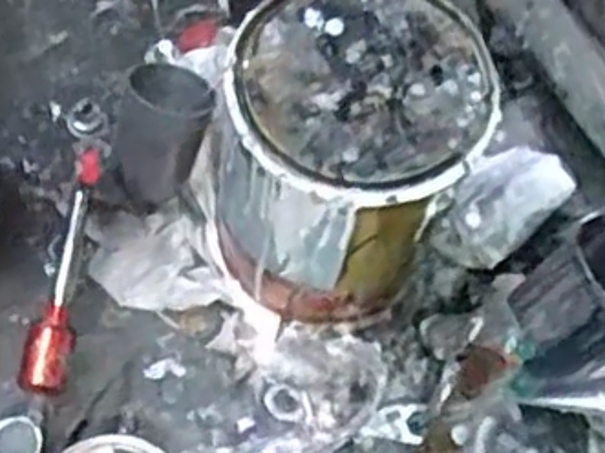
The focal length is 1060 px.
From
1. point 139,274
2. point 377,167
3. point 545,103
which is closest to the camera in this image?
point 377,167

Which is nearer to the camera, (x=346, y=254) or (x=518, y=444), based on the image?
(x=346, y=254)

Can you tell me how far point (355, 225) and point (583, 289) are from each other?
15.6 cm

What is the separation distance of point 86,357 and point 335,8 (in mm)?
305

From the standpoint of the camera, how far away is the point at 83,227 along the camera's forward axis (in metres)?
0.800

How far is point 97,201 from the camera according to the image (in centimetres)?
82.1

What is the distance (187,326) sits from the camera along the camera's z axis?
79.0cm

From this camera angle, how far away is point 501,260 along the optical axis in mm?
835

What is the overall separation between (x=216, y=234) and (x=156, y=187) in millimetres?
60

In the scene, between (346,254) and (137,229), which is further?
(137,229)

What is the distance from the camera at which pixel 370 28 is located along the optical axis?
2.188 ft

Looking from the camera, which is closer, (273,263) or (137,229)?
(273,263)

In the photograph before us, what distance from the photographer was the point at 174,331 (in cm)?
78.9

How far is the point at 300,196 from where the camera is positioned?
0.629 meters

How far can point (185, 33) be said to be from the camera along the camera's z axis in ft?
3.076

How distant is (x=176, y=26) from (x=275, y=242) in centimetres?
32.1

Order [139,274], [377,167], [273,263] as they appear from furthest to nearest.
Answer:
1. [139,274]
2. [273,263]
3. [377,167]

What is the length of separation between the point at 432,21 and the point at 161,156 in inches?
9.17

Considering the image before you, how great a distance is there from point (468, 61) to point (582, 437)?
0.299 m

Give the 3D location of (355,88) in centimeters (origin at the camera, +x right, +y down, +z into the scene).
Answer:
(3.2, -8.4, 64.8)

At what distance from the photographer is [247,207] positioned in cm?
69.3

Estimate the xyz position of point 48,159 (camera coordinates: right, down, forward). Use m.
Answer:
(-0.211, -0.056, 0.865)

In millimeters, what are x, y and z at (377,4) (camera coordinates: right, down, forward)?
(47, -140, 674)
